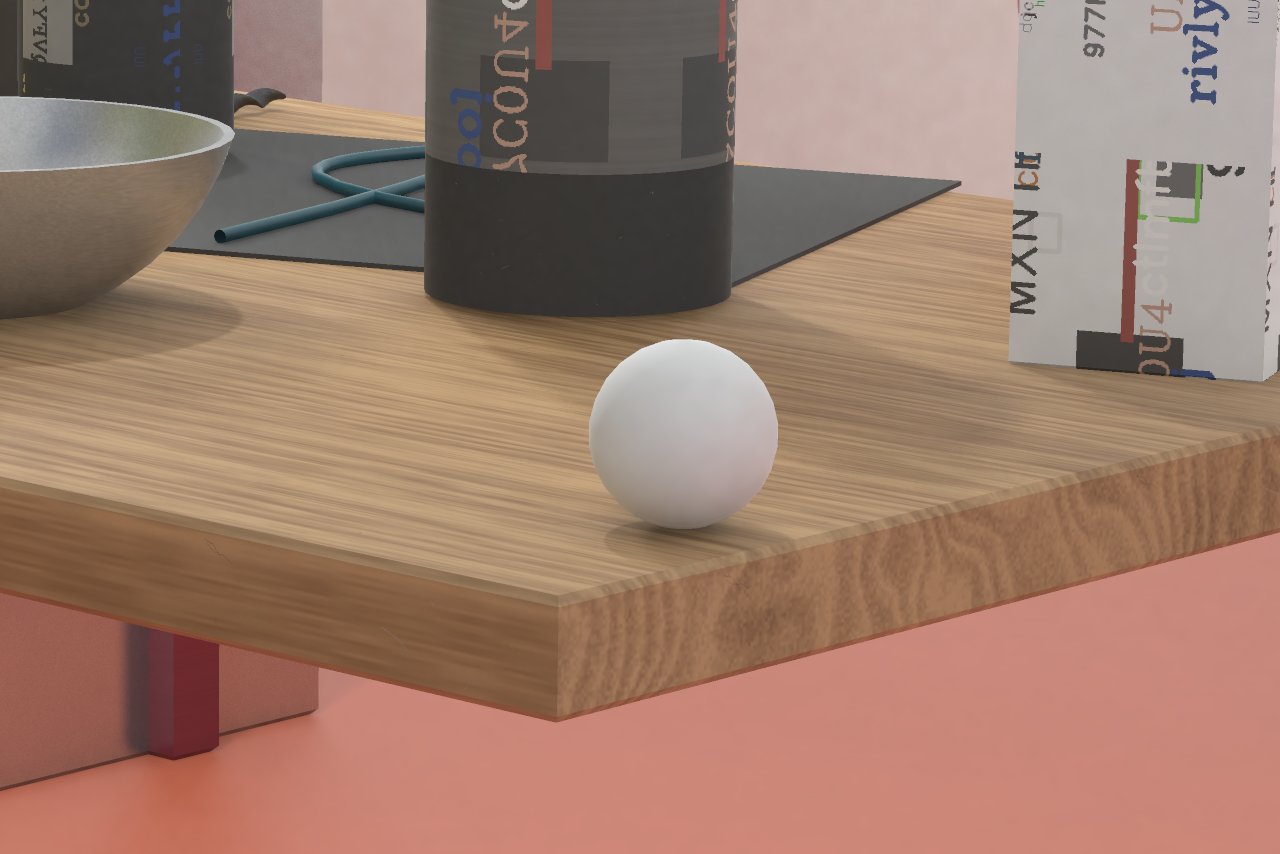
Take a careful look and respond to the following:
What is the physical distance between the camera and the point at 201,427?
1364 millimetres

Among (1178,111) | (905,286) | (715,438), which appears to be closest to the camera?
(715,438)

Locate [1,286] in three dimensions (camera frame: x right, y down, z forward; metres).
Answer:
(-0.174, -0.038, 1.488)

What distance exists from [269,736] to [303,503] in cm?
246.4

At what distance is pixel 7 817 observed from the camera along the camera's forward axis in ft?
11.519

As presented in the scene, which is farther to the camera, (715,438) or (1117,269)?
(1117,269)

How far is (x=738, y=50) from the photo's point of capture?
518.8cm

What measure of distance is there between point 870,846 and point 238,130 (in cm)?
167.5

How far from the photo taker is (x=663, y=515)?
1.244 meters

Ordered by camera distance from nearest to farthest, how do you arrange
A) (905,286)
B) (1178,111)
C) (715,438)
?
(715,438) → (1178,111) → (905,286)

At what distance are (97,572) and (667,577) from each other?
14.9 centimetres

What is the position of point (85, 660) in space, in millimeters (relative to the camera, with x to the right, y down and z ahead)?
(-366, 154, 3611)

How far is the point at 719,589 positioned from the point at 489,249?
12.44 inches

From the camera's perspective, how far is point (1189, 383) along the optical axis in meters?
1.446

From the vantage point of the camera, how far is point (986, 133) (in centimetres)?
516.6

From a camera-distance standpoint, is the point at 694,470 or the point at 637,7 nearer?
the point at 694,470

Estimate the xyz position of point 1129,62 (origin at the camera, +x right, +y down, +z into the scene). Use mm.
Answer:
(129, -96, 1443)

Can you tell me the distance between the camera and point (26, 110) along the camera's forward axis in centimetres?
160.1

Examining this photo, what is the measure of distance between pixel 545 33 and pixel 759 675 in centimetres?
243.6

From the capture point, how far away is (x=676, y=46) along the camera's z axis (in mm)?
1515

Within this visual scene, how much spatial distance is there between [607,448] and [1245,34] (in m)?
0.274

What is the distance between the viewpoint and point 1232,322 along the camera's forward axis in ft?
4.743

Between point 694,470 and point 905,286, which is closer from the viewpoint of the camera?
point 694,470
